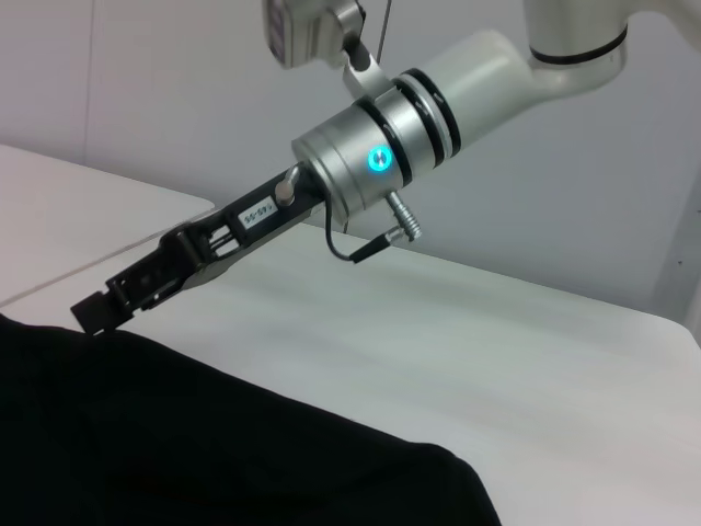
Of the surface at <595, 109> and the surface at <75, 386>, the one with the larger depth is the surface at <595, 109>.
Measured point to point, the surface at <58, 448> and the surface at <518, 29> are sixty-seven centimetres apart.
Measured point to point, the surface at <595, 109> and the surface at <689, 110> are ten centimetres apart.
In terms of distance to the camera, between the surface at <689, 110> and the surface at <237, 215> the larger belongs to the surface at <689, 110>.
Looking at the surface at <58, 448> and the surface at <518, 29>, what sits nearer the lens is the surface at <58, 448>.
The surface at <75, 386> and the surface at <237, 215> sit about fifteen centimetres from each other.
